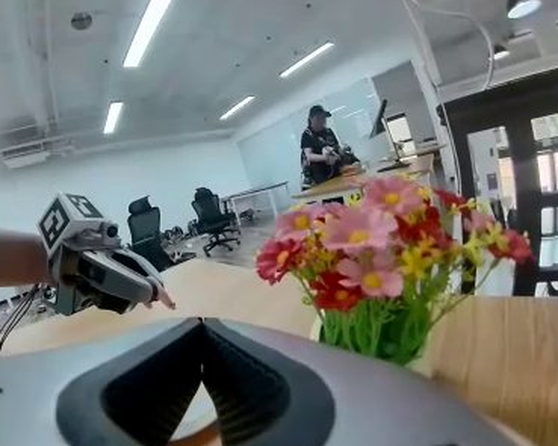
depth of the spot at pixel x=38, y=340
approximately 324 mm
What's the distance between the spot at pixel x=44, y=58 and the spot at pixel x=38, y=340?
approximately 3872 mm
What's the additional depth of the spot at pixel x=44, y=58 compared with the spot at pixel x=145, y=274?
approximately 1330 mm
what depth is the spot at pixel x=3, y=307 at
approximately 2309 mm
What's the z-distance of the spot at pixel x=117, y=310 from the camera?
approximately 256 mm
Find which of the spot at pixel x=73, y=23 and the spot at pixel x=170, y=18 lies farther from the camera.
the spot at pixel x=170, y=18
